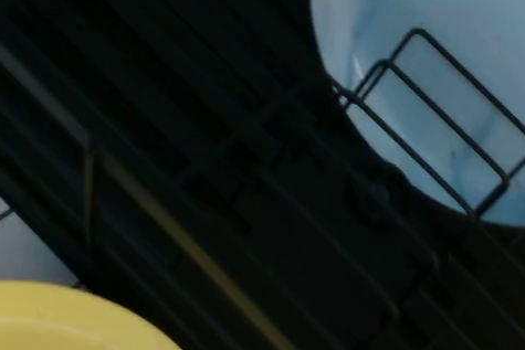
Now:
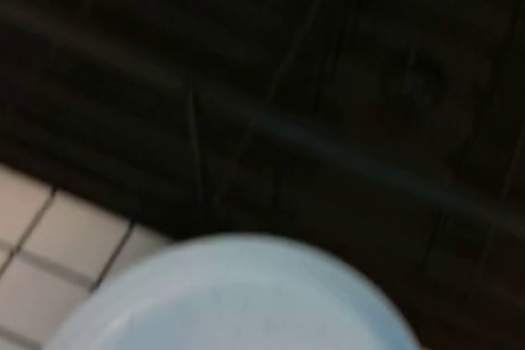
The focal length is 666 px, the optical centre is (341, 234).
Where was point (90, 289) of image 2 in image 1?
out of view
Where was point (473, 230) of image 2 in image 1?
out of view
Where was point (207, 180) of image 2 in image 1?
[108, 206]
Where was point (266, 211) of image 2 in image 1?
[156, 268]
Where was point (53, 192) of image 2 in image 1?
out of view
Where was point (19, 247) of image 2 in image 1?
out of view
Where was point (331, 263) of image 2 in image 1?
out of view
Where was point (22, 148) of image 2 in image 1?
out of view
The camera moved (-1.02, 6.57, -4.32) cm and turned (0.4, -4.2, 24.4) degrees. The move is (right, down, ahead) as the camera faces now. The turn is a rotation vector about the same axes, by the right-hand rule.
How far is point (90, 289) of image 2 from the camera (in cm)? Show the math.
Same point in image 1: out of view, so can't triangulate
Depth: about 37.1 cm
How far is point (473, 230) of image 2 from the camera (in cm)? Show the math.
Same point in image 1: out of view, so can't triangulate
Depth: about 40.2 cm
